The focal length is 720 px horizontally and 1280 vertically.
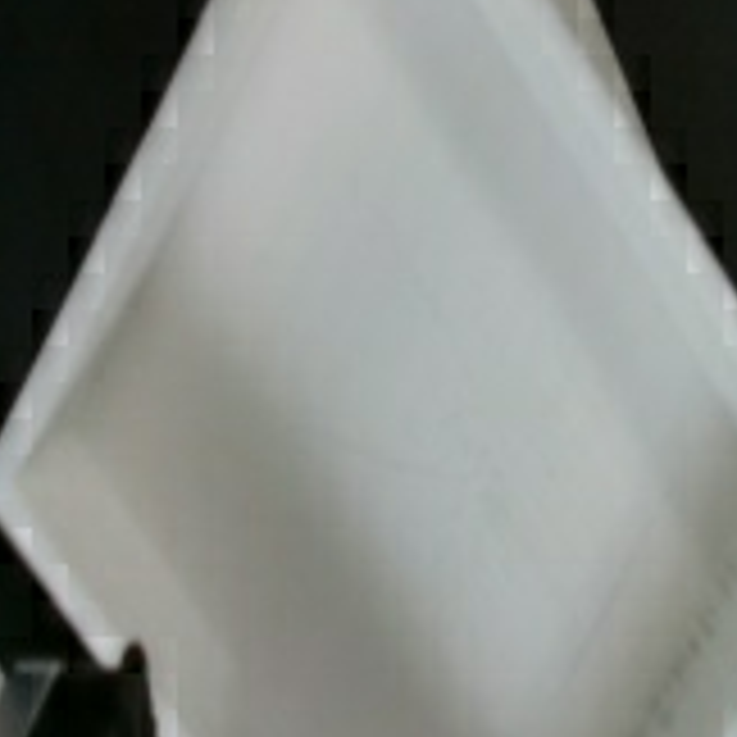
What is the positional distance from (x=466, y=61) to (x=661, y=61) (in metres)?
0.09

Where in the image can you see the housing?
(411,338)

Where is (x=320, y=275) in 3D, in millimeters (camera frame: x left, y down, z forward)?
(12, -14, 188)

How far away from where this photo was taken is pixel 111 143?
0.761 ft

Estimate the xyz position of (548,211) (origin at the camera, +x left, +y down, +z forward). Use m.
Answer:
(-0.047, -0.023, 0.185)

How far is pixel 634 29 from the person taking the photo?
0.749ft

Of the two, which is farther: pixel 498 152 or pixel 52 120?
pixel 52 120

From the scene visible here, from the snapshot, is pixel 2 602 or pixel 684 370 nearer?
pixel 684 370

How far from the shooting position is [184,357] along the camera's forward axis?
185 millimetres

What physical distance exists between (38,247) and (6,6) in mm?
43

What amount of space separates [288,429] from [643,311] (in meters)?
0.10

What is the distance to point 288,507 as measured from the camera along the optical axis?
0.624ft

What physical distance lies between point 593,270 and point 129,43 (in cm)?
14.8

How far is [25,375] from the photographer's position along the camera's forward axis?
0.24 metres

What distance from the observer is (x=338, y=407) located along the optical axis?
0.19 m

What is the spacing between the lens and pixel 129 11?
0.23 meters

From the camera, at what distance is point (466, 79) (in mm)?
184
